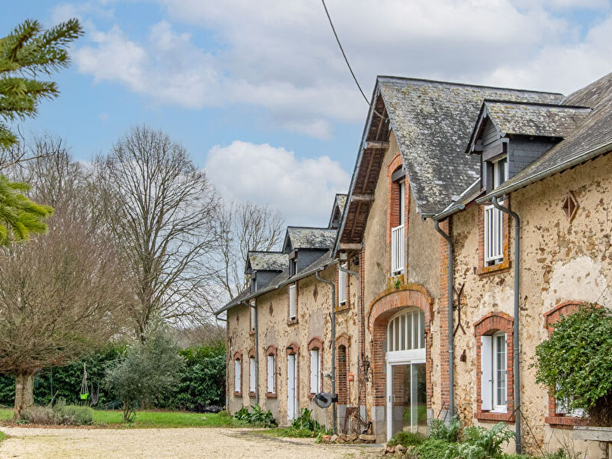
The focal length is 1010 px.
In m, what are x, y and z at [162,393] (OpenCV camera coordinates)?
(-4.56, 5.21, 32.38)

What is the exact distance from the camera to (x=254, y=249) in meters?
46.2

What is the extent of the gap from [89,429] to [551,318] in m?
15.2

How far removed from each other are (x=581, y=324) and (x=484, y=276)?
383cm

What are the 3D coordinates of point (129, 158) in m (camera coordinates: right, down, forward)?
(-7.33, -2.96, 42.13)

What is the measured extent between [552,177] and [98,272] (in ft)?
58.9

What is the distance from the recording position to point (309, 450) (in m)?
19.3

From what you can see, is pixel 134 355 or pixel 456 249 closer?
pixel 456 249

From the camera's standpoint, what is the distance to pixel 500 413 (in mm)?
15636

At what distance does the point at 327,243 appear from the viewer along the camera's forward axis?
1112 inches

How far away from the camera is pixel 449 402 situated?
691 inches

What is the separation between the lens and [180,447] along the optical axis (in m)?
19.9

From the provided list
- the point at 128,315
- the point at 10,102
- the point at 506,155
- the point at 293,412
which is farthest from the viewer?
the point at 128,315

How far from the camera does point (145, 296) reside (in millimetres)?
41123

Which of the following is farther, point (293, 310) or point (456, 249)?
point (293, 310)

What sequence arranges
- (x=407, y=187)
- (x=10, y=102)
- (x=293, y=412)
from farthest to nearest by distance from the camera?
(x=293, y=412) → (x=407, y=187) → (x=10, y=102)

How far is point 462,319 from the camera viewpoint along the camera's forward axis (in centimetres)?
1727

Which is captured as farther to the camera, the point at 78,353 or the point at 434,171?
the point at 78,353

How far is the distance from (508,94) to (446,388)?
7.18 metres

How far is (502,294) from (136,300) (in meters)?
24.9

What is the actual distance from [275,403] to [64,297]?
679 cm

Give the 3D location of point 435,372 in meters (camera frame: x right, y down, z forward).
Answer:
(2.33, 2.56, 18.19)

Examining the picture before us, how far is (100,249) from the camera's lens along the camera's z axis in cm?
3105
